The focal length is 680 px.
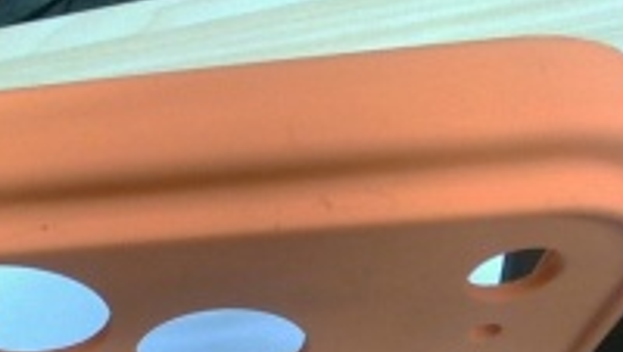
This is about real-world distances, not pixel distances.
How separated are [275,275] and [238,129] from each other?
0.012m

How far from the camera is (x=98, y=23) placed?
0.329 meters

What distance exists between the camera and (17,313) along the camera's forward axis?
22.5cm

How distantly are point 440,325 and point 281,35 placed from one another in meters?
0.276

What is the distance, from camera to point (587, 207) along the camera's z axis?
0.178 ft

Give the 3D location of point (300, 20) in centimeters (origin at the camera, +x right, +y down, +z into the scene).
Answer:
(-0.7, -7.5, 33.2)

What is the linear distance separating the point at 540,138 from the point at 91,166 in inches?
1.28

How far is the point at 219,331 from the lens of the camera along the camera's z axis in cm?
22.4

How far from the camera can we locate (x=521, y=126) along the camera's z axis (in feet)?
0.173

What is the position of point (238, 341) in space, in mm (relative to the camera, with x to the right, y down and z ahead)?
(-25, 55, 223)

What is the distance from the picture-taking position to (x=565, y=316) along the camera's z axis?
0.067 metres

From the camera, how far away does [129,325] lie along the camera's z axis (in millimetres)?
58

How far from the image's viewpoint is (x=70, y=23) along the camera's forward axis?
32.9 cm

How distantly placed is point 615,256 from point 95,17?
31.5cm

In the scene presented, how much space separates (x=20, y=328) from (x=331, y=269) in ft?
0.661

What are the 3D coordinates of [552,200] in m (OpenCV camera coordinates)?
(0.017, 0.002, 0.053)

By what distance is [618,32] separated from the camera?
0.333m
